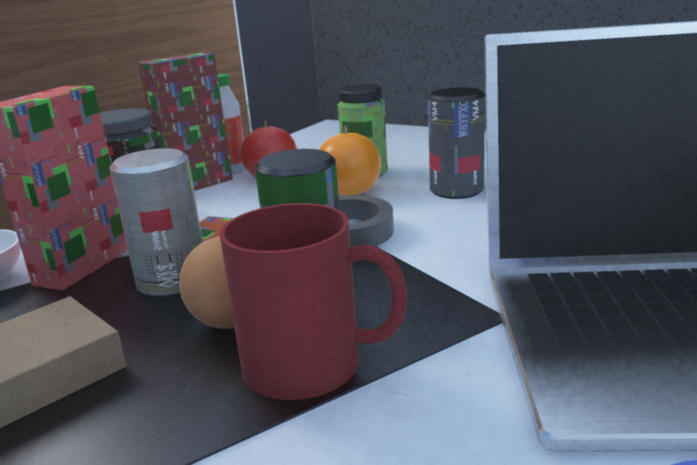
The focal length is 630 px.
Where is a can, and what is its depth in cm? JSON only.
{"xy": [457, 142], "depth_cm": 72.1}
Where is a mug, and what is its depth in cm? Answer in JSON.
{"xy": [300, 298], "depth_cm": 38.8}
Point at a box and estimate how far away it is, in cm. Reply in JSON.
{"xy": [189, 113], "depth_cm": 81.9}
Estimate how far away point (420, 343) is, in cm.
46.8
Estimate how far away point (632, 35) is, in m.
0.507
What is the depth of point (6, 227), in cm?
92.7
